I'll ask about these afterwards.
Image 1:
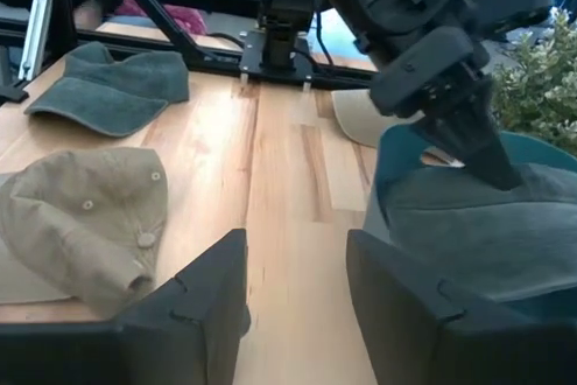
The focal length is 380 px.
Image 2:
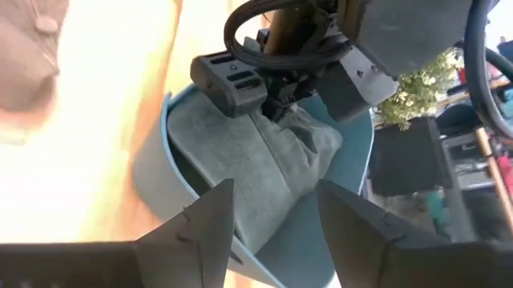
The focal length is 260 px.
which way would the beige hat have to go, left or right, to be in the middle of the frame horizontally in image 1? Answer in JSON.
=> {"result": "right"}
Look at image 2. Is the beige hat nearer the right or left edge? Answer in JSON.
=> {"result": "left"}
